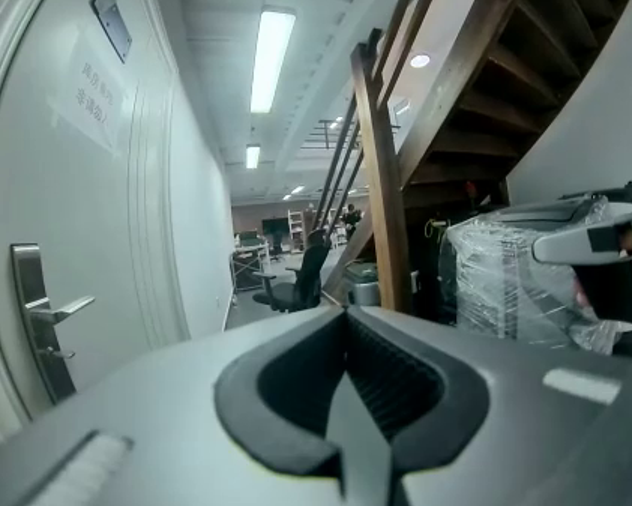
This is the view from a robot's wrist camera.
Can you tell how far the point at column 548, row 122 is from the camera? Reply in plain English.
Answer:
It's 0.96 m away.
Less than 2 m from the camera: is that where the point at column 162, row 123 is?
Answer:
yes
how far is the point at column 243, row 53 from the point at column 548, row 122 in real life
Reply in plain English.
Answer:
That's roughly 2.43 m.
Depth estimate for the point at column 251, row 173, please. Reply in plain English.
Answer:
The point at column 251, row 173 sits about 3.68 m away.
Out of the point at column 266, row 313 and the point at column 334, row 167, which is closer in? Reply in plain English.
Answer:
Should be the point at column 334, row 167.
